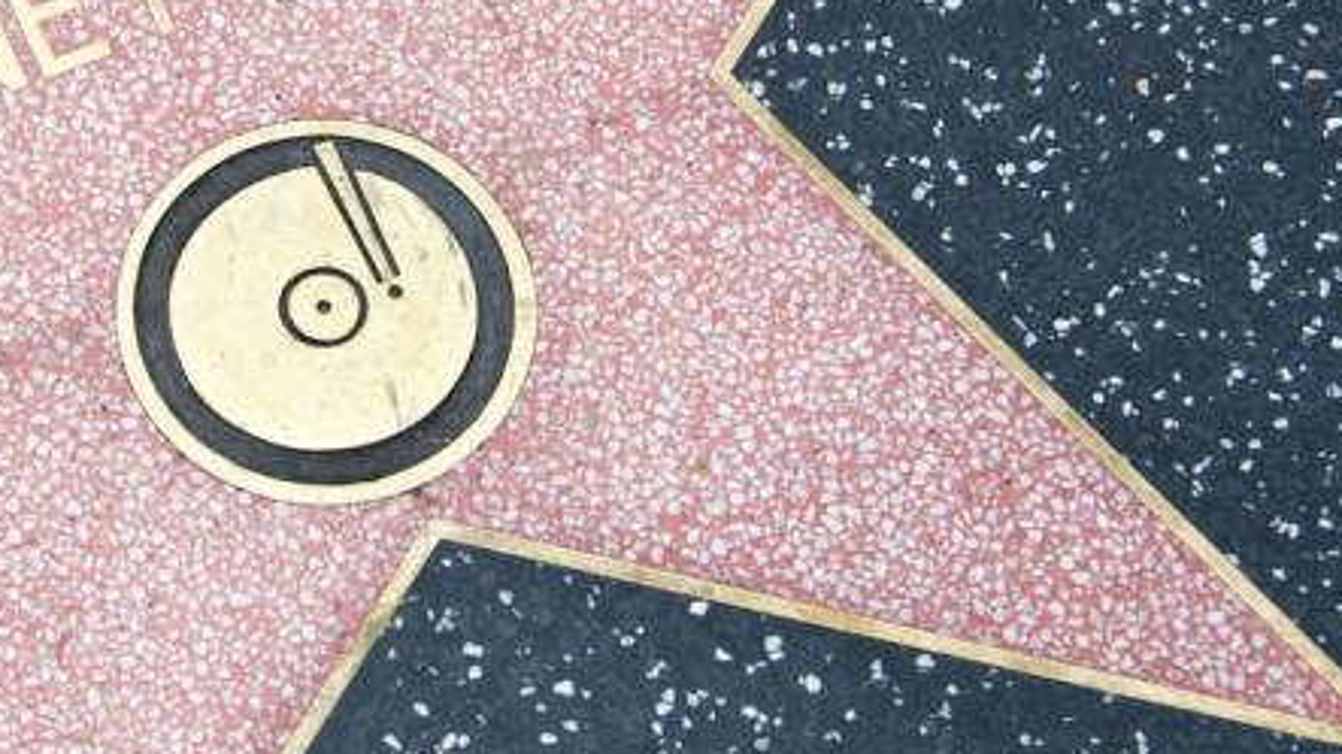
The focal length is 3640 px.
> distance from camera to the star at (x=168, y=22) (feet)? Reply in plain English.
Close to 4.6 ft.
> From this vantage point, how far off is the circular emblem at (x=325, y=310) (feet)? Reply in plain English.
I'd say 4.5 ft.
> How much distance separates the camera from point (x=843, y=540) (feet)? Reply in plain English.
Roughly 4.4 ft from the viewpoint.
